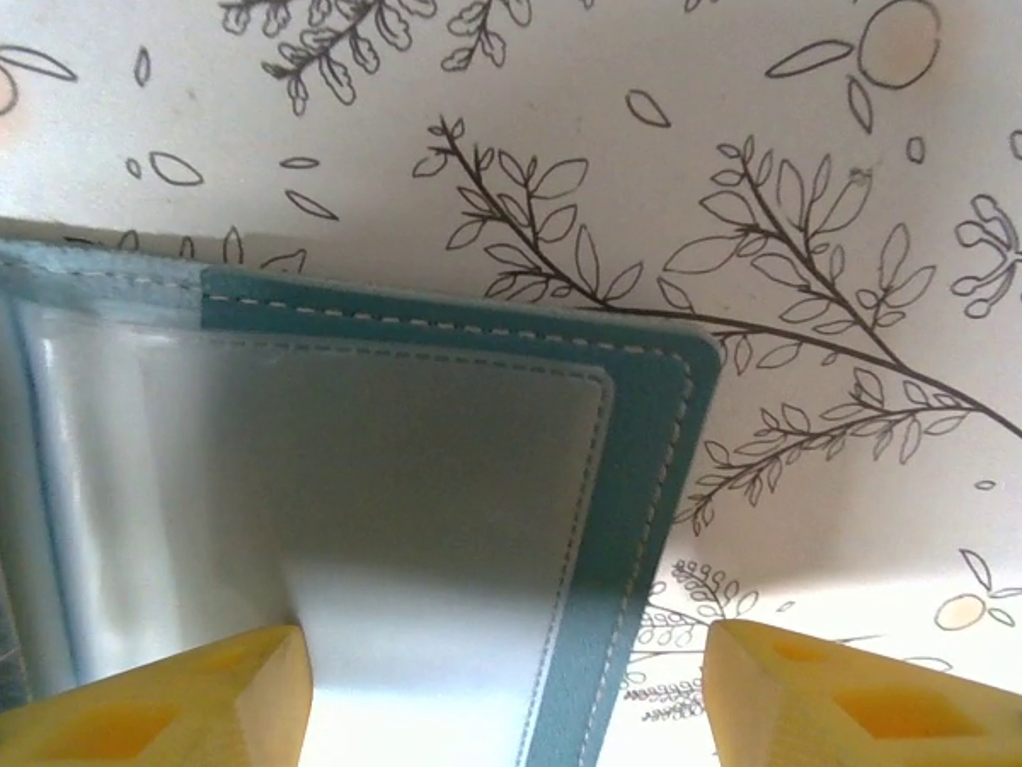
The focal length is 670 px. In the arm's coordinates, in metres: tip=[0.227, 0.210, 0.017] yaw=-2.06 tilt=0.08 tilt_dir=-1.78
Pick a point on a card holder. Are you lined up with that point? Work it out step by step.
Card holder: at (433, 481)
Where the gripper would land: (506, 630)
Error right in the picture ≈ -0.009 m
Error up in the picture ≈ 0.026 m
Picture right, in the arm's axes = (cos(yaw), sin(yaw)) = (cos(-2.06), sin(-2.06)) = (-0.470, -0.883)
Picture up, in the arm's axes = (-sin(yaw), cos(yaw)) = (0.883, -0.470)
Move = error right × picture right + error up × picture up = -0.009 × (-0.470, -0.883) + 0.026 × (0.883, -0.470) = (0.027, -0.004) m
New position = tip + move = (0.227, 0.210) + (0.027, -0.004) = (0.254, 0.206) m
Length of the move = √(0.027² + (-0.004)²) = 0.027 m
Lined up (within 0.02 m)? 0.027 ≥ 0.02, so no
